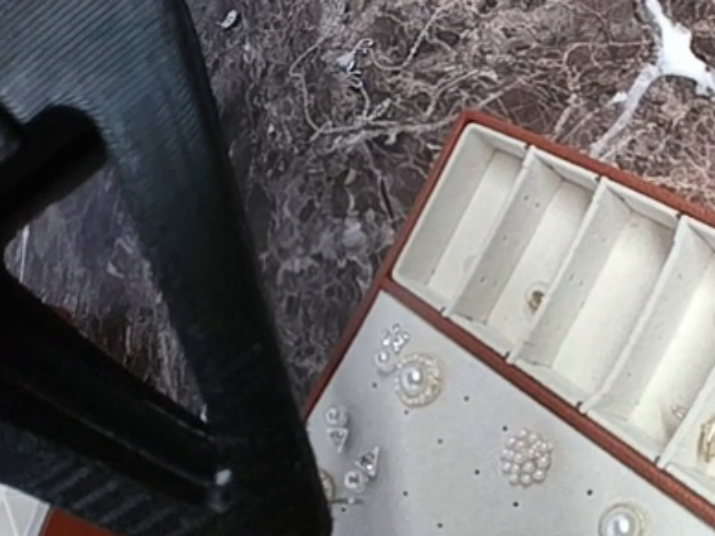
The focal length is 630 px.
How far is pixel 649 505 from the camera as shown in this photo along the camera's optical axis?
131 mm

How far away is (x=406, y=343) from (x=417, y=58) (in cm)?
11.5

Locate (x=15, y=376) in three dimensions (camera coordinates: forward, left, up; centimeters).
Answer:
(6.8, 4.1, -1.4)

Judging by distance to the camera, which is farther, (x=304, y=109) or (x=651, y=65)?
(x=304, y=109)

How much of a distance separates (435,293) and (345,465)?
0.194 ft

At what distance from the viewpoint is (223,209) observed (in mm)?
61

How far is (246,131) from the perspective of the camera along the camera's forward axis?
11.71 inches

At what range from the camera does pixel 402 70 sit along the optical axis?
24.1cm

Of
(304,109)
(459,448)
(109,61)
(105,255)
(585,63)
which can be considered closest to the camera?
(109,61)

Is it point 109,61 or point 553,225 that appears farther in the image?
point 553,225

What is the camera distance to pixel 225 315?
2.61 inches

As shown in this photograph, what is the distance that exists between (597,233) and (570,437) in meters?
0.054

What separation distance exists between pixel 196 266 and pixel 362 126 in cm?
19.5

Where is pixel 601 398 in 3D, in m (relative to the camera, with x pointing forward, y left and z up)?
(0.146, -0.060, -0.032)

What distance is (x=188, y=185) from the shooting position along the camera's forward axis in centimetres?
5.9

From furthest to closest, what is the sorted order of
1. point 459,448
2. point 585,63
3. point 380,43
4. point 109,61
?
point 380,43 → point 585,63 → point 459,448 → point 109,61

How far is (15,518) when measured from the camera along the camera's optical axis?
12.06 inches

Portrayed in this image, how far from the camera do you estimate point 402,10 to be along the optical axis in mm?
247

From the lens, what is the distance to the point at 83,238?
0.385 metres

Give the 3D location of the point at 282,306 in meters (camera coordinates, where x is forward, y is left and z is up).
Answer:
(0.256, 0.030, -0.016)

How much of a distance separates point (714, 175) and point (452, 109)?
97mm

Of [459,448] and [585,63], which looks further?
[585,63]

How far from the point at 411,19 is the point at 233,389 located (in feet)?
0.688
